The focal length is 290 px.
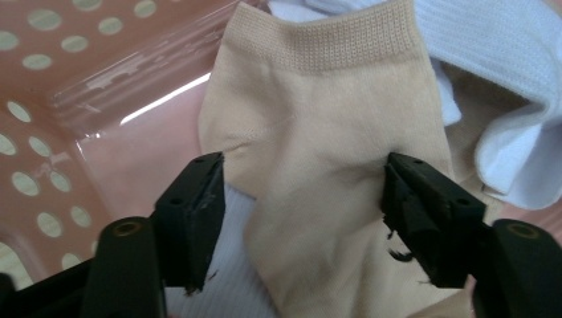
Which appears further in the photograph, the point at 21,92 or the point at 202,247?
the point at 21,92

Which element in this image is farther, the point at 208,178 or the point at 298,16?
the point at 298,16

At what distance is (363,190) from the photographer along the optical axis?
0.097 meters

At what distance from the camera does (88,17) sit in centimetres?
10.3

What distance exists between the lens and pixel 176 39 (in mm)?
131

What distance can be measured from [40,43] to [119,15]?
2.9 centimetres

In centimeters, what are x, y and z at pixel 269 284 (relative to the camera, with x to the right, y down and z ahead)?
(-0.4, 4.8, 10.9)

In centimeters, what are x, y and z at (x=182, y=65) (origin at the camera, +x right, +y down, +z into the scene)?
(-4.5, -4.3, 13.3)

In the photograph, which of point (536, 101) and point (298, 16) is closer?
point (536, 101)

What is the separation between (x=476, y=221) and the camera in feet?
0.207

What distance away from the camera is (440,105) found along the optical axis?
98 millimetres

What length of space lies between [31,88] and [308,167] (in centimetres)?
11.5

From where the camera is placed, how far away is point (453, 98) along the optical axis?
0.115 meters

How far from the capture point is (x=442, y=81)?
0.107 meters

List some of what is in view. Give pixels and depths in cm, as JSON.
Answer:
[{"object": "beige sock", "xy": [318, 153], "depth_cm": 10.0}, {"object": "basket floor", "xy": [133, 159], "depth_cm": 12.9}]

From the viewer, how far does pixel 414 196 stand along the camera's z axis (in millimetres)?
76

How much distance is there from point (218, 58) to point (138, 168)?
0.199ft

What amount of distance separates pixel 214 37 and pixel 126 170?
2.87 inches
